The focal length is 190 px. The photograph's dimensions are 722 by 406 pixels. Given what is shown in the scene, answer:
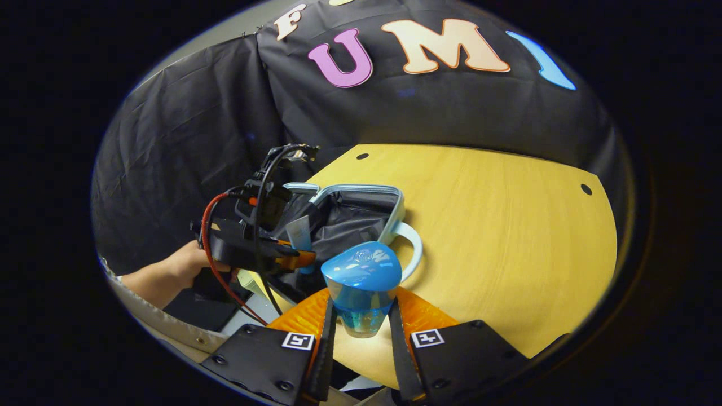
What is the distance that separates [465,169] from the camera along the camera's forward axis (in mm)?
462

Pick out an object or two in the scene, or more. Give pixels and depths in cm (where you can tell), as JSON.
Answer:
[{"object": "tube", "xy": [299, 234]}, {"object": "blue bottle", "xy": [361, 282], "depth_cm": 8.4}, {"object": "suitcase", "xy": [398, 214], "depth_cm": 35.5}, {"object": "worktop", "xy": [508, 237], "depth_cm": 26.5}]

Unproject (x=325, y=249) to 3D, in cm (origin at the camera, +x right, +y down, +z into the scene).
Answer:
(-8.5, 11.1, 41.1)

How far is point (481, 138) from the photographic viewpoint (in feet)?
1.667

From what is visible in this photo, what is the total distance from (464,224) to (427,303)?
291mm

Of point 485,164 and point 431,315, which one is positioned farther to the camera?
point 485,164

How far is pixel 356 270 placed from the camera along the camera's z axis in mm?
89

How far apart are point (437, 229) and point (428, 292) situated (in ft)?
0.503

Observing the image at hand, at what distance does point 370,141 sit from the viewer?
0.792 meters

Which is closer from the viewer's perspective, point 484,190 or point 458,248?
point 458,248

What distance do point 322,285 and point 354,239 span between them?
0.451 feet

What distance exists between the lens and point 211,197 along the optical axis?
84.4 cm

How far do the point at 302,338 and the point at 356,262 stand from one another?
0.182ft

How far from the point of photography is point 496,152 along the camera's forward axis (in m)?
0.486

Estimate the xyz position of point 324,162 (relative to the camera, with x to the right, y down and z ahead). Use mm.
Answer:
(-221, -311, 1029)

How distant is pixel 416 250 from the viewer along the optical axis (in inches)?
10.78

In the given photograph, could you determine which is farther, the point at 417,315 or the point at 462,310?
the point at 462,310

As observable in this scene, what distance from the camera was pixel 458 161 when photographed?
1.652ft
